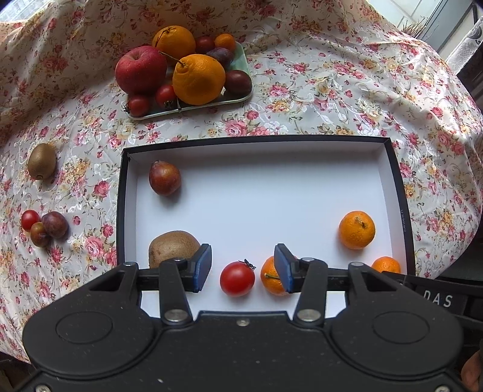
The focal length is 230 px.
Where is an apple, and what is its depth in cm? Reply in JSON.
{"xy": [140, 70], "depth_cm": 23.9}
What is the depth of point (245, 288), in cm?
21.4
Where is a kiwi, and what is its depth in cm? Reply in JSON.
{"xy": [172, 246], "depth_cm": 20.5}
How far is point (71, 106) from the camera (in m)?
0.301
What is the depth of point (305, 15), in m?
0.320
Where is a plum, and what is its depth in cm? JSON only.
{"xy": [164, 178], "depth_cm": 23.3}
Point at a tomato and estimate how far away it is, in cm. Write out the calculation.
Location: (237, 278)
Endpoints: (219, 282), (255, 275)
Span in the image = sqrt((255 - 219)**2 + (282 - 275)**2) = 37 px
Real span ~ 3.6 cm
Distance from the camera = focal length * real span / span in the image = 230 * 3.6 / 37 = 22.4 cm
